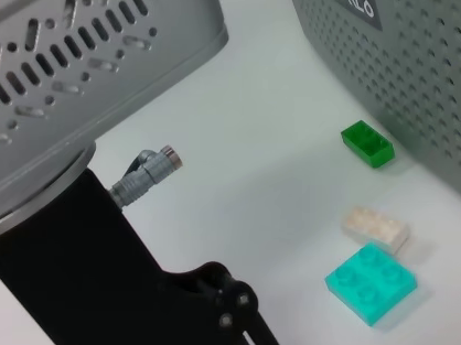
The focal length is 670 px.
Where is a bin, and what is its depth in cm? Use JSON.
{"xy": [445, 55], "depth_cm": 27.6}
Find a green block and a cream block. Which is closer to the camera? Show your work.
Green block: pixel (367, 144), depth ~ 38.9 cm
Cream block: pixel (377, 227), depth ~ 34.7 cm
Comparison: 34.7 < 38.9
Closer to the camera: cream block
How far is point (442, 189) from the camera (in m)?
0.359
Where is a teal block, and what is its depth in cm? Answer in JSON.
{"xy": [370, 282], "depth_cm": 32.2}
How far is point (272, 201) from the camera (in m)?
0.397
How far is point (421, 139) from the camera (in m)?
0.348
